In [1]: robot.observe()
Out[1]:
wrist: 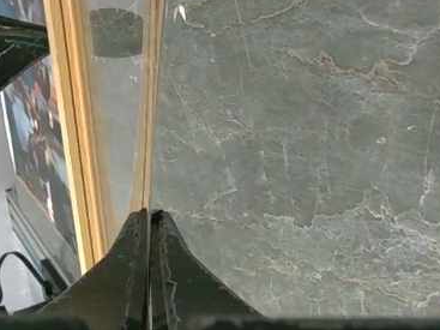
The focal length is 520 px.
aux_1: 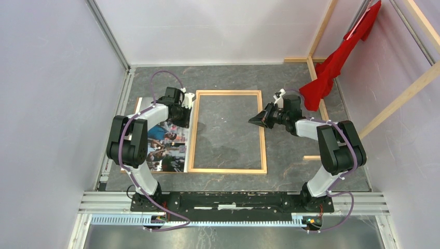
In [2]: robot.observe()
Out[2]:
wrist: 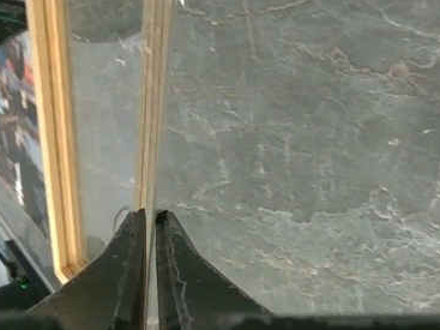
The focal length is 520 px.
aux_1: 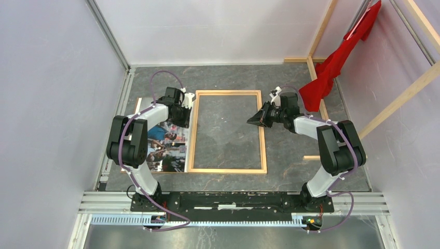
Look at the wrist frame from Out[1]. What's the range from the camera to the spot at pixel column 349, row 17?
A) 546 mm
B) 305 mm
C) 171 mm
C) 171 mm
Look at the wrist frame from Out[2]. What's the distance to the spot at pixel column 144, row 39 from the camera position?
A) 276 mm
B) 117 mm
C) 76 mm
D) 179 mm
A) 276 mm
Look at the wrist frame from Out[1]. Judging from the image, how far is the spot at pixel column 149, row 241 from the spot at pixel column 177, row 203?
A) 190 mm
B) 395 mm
A) 190 mm
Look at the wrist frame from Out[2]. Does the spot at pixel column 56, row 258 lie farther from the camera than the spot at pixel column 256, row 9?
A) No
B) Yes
B) Yes
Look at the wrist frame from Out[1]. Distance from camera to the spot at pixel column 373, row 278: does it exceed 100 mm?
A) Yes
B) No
A) Yes
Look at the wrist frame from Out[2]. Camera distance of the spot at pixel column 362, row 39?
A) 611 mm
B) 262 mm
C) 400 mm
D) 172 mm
D) 172 mm
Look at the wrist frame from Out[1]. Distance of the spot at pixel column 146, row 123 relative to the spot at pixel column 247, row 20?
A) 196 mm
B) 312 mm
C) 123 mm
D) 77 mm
C) 123 mm
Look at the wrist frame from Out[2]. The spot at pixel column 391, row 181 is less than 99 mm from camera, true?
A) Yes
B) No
B) No
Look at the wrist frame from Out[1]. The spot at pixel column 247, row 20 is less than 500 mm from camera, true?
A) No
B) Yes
B) Yes
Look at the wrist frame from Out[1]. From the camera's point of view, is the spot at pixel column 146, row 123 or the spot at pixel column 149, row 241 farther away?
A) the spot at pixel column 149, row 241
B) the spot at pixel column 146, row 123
B) the spot at pixel column 146, row 123
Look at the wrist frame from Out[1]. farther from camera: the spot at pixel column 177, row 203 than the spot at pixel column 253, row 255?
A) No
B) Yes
B) Yes
